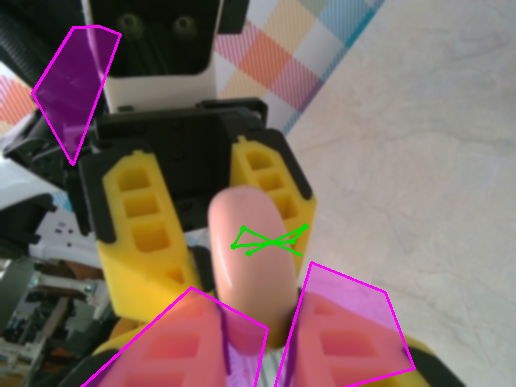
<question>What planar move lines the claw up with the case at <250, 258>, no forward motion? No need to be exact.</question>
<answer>2 mm to the left; 26 mm up</answer>
